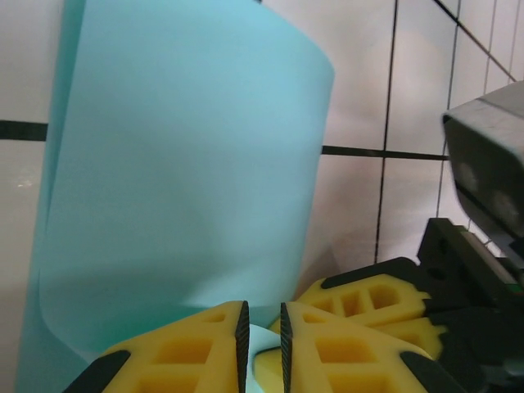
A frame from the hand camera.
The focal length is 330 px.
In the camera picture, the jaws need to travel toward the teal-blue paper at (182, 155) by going up.
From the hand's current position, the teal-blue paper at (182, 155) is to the left.
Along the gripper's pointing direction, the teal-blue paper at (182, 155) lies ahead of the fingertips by two centimetres.
